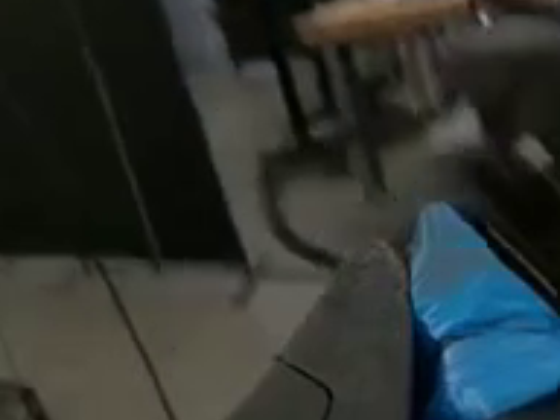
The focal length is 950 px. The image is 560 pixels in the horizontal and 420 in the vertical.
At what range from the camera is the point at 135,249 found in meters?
3.74

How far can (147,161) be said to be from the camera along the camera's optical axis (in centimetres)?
352.8

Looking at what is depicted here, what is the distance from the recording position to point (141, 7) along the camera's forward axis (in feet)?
10.65

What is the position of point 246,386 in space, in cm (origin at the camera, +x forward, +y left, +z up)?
(286.0, 9.4, -51.7)

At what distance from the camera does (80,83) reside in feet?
11.48

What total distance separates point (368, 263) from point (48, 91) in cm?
363.1

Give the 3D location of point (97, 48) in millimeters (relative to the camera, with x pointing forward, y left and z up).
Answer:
(3401, 652, 585)

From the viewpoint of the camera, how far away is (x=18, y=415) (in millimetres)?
2980

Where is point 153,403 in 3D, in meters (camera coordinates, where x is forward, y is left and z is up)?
(2.908, 0.374, -0.575)

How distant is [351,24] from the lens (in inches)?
100.52

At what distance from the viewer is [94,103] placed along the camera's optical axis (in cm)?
351.5

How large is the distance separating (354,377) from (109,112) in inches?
138.22

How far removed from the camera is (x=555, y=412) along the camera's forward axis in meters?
0.07

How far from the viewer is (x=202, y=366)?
3.04 m

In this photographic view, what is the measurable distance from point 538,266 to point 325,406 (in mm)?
202

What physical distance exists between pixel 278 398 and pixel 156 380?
3.03 metres
